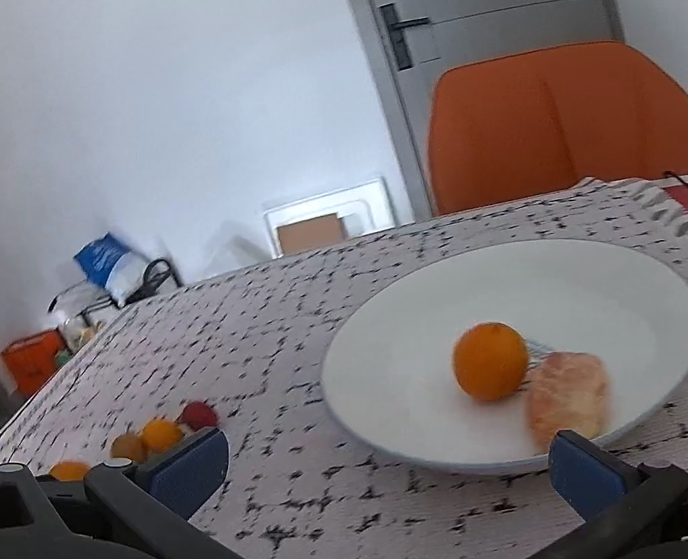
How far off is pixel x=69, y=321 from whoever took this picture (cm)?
199.2

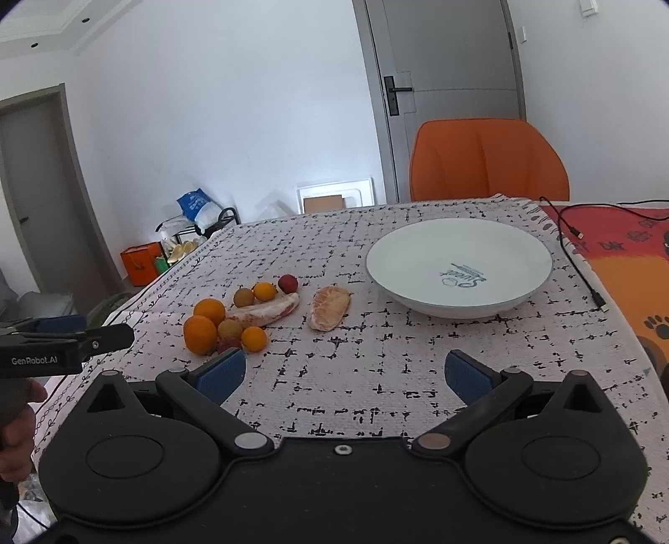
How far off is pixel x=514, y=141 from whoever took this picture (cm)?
73.4

